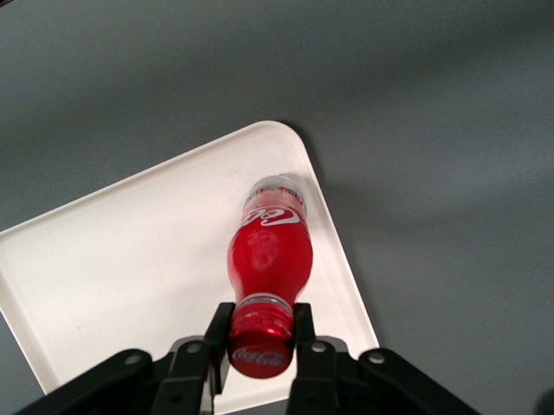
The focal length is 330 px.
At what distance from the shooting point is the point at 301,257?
0.568ft

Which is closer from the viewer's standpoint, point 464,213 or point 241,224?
point 241,224

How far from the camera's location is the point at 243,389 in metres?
0.347

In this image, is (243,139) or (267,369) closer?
(267,369)

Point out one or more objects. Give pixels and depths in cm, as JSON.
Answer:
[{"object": "coke bottle", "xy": [269, 258], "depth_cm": 16.2}, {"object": "tray", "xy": [131, 285], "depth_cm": 33.9}]

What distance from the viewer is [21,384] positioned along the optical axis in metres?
0.375

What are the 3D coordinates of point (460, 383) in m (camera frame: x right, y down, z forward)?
(0.175, 0.172, 0.322)

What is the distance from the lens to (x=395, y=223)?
0.302 meters

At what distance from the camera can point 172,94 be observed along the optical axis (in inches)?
11.94

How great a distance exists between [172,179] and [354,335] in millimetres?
229

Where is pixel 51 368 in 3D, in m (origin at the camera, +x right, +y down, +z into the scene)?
(-0.254, 0.179, 0.366)

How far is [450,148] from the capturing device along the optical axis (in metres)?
0.285

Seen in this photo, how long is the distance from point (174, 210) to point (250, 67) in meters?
0.150

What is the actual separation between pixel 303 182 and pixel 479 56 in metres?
0.177

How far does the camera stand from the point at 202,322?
0.338 meters

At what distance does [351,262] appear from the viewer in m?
0.313

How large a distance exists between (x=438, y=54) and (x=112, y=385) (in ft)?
1.013

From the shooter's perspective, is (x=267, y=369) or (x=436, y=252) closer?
(x=267, y=369)
